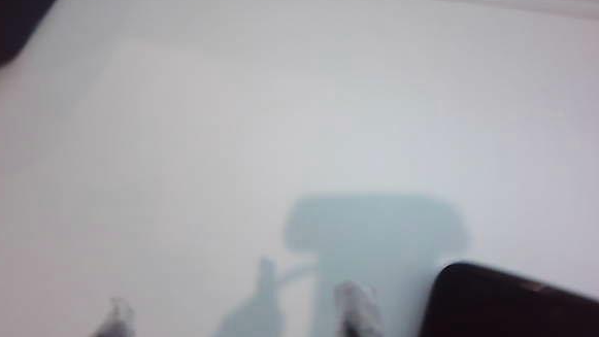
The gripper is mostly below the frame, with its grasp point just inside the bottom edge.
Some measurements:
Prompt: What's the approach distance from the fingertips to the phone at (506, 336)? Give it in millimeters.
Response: 62

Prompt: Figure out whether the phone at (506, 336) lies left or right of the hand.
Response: right

